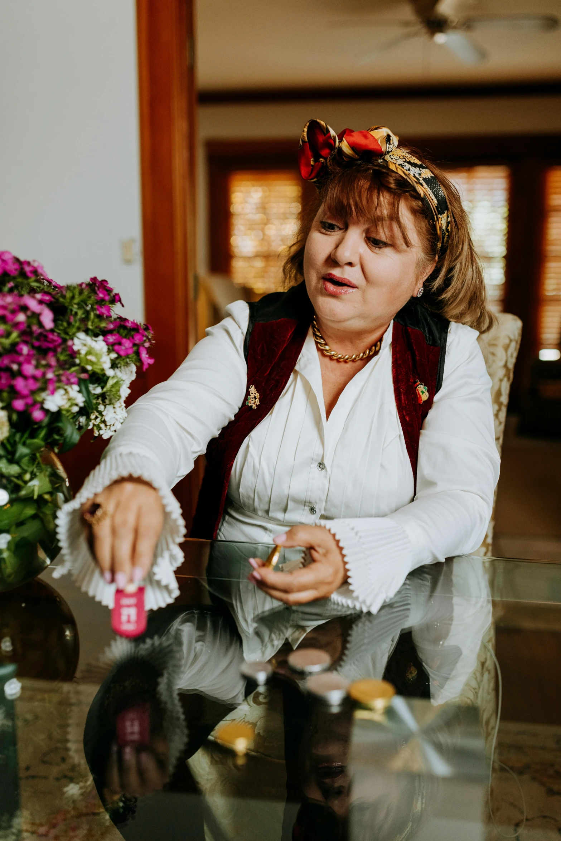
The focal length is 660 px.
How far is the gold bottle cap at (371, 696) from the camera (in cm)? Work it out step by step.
Edge pixels: (347, 693), (395, 693)
Real size ≈ 5.3 cm
Apparent size = 395 - 347 = 48 px
Distance = focal length × real size / apparent size = 660 × 5.3 / 48 = 72.9 cm
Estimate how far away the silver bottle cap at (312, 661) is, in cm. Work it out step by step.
Edge pixels: (287, 661), (331, 661)
Real size ≈ 5.2 cm
Apparent size = 331 - 287 = 44 px
Distance = focal length × real size / apparent size = 660 × 5.2 / 44 = 78.0 cm
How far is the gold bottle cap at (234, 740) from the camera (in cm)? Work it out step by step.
Edge pixels: (219, 726), (249, 745)
Real size ≈ 3.5 cm
Apparent size = √((249 - 219)² + (745 - 726)²) = 36 px
Distance = focal length × real size / apparent size = 660 × 3.5 / 36 = 64.2 cm
